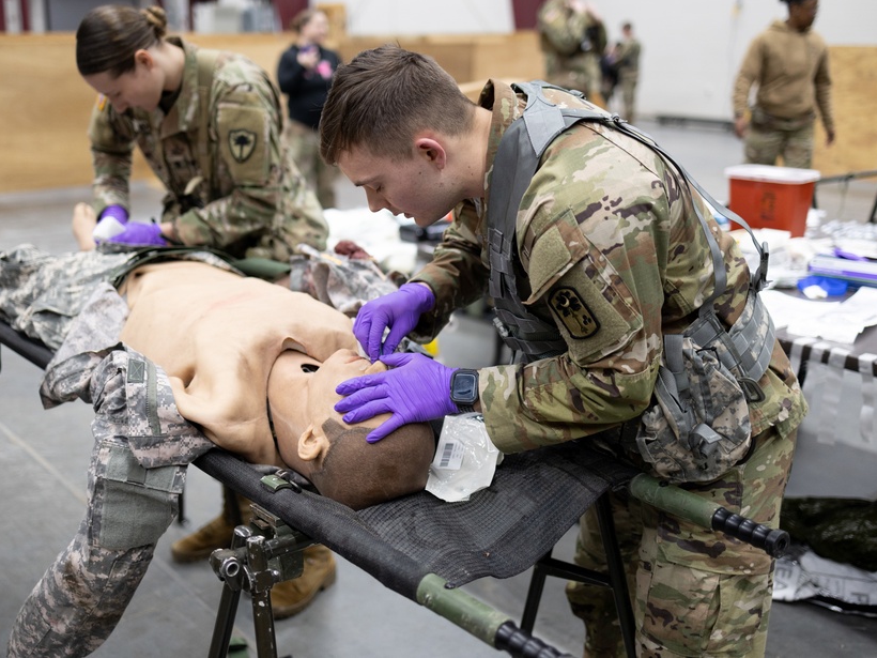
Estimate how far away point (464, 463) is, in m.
1.551
